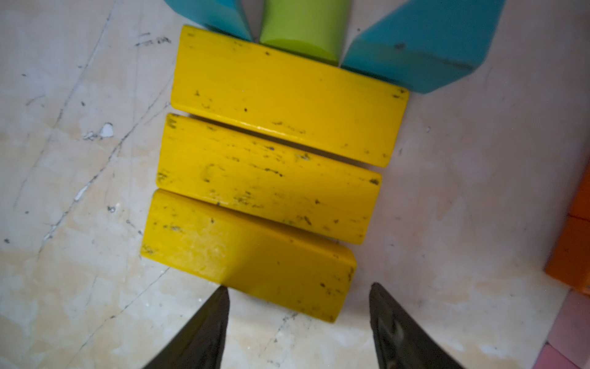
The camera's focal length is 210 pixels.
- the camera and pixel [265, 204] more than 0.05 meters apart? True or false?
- true
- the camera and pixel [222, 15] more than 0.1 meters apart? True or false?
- false
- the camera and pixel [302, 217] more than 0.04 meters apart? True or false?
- true
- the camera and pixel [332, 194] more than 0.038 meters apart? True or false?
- true
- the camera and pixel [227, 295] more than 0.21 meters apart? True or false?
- false
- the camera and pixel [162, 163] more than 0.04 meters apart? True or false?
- true
